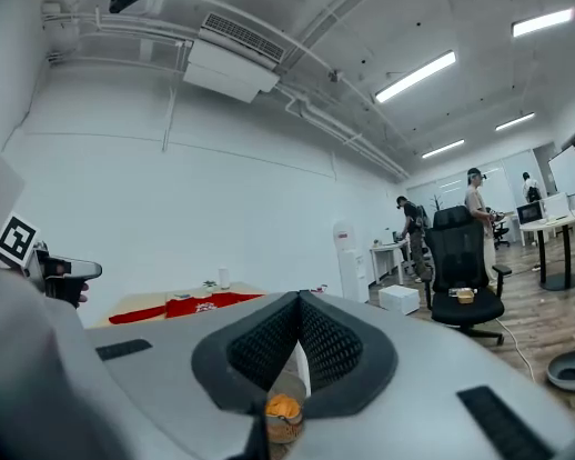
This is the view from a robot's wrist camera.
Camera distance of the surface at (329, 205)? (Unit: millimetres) around 2654 mm
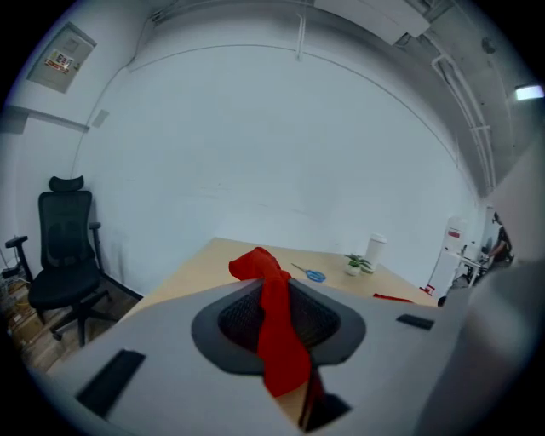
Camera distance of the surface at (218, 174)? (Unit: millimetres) around 624 mm
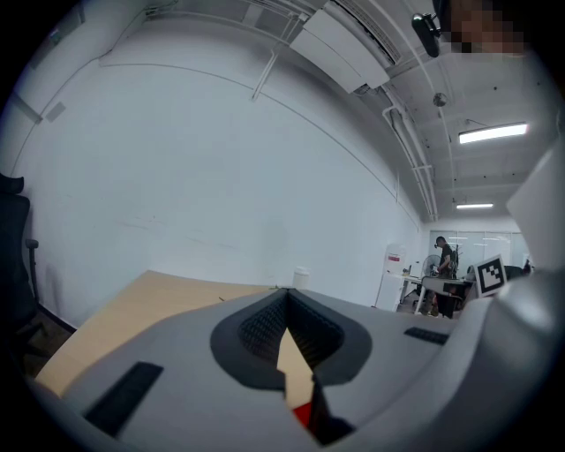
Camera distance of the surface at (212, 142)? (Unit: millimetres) around 658 mm
